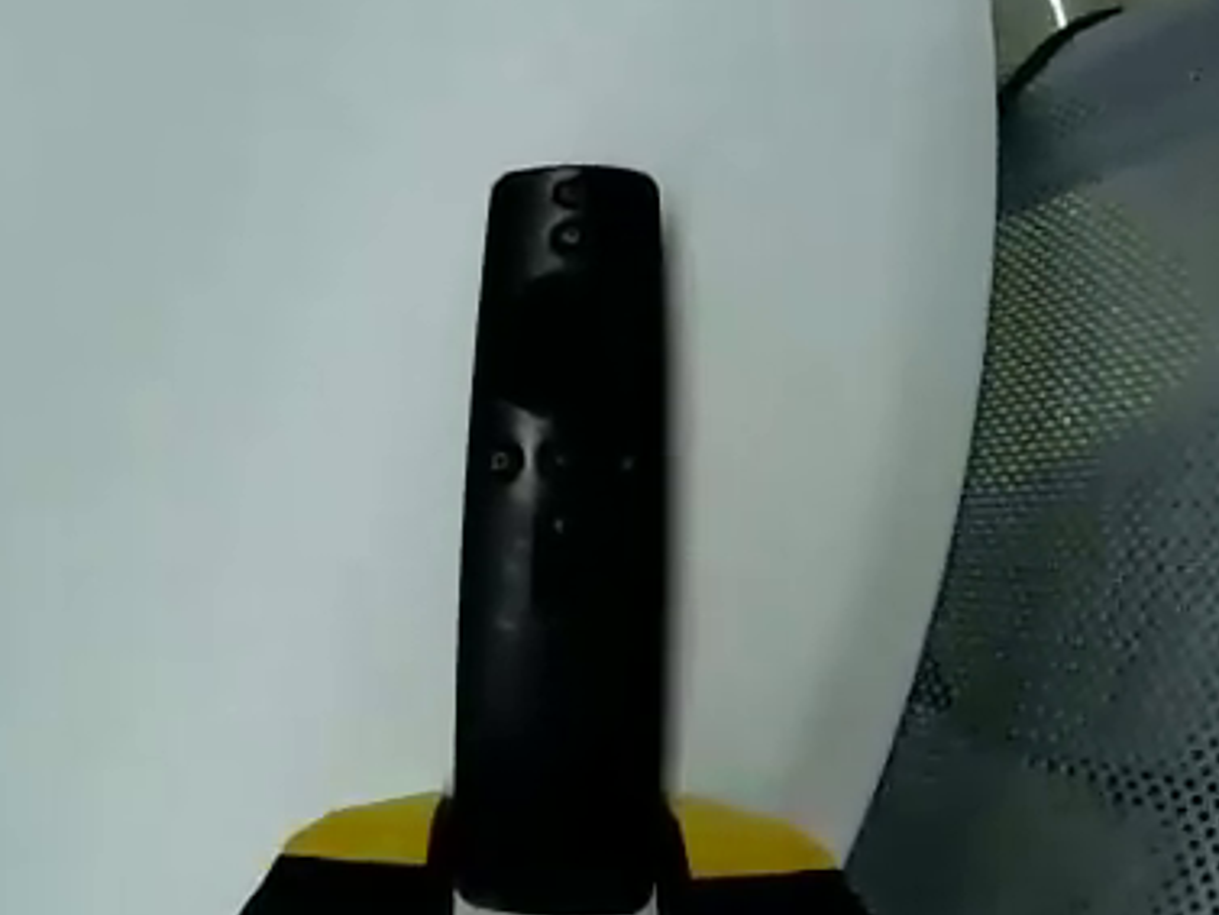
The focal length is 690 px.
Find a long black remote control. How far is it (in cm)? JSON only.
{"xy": [554, 826], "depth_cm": 10.4}
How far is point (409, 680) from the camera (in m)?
0.134
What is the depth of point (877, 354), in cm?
14.7
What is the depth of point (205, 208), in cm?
16.4
